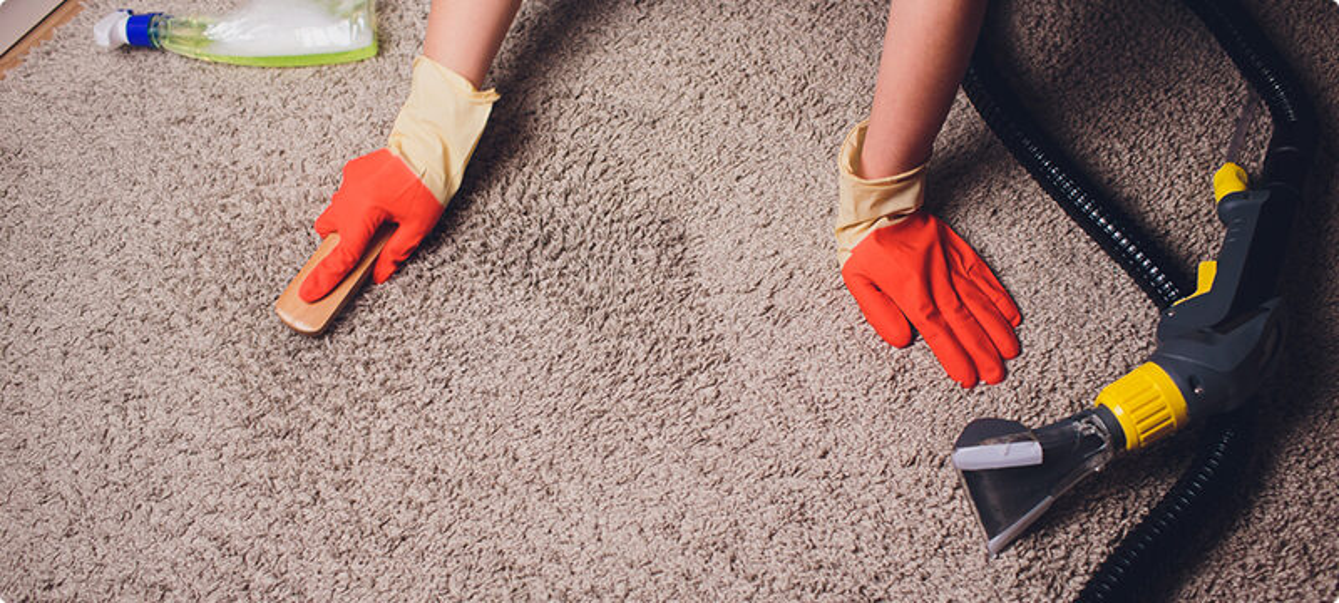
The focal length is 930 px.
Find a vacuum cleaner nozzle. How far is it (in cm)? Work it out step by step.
Position in the image: (1026, 468)
Edges: (968, 496), (1110, 424)
Apparent size = √((1110 - 968)² + (496 - 424)²) = 159 px
Real size ≈ 12.8 cm
Distance = focal length × real size / apparent size = 930 × 12.8 / 159 = 74.9 cm
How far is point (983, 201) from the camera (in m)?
0.937
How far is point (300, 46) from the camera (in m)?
1.043
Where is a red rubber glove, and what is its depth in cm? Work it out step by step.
Position in the image: (404, 176)
Edges: (312, 302), (469, 81)
Apparent size = √((469 - 312)² + (302 - 81)²) = 271 px
Real size ≈ 26.1 cm
Distance = focal length × real size / apparent size = 930 × 26.1 / 271 = 89.6 cm
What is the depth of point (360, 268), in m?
0.896
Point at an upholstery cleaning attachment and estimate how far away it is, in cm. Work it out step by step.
Position in the image: (1154, 391)
Edges: (983, 525), (1294, 206)
Apparent size = √((1294 - 983)² + (525 - 206)²) = 446 px
Real size ≈ 35.7 cm
Distance = focal length × real size / apparent size = 930 × 35.7 / 446 = 74.4 cm
